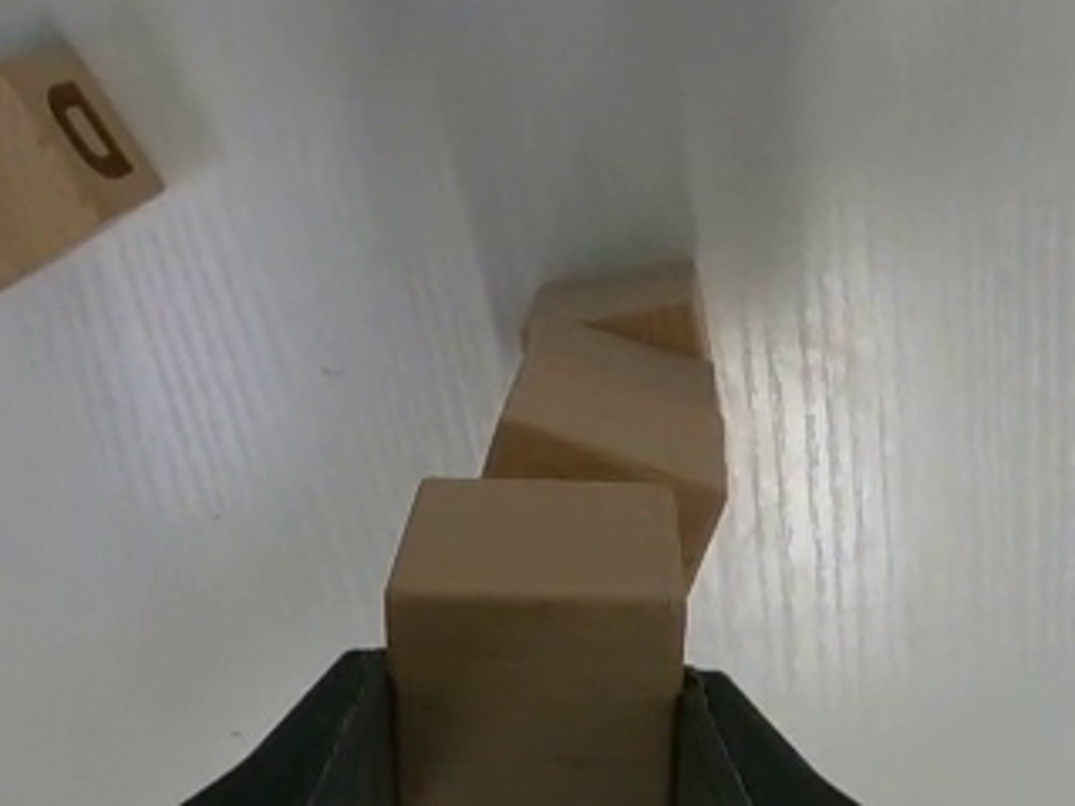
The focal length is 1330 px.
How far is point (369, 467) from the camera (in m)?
0.26
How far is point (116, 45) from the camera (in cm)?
23.4
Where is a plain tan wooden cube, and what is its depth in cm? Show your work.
Location: (534, 591)
Edges: (387, 654), (680, 662)
Span in pixels = √((680 - 387)² + (662 - 654)²) = 293 px
Actual span ≈ 2.9 cm
Distance = focal length · actual span / span in pixels = 1330 · 2.9 / 293 = 13.2 cm
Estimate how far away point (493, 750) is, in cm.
13.8
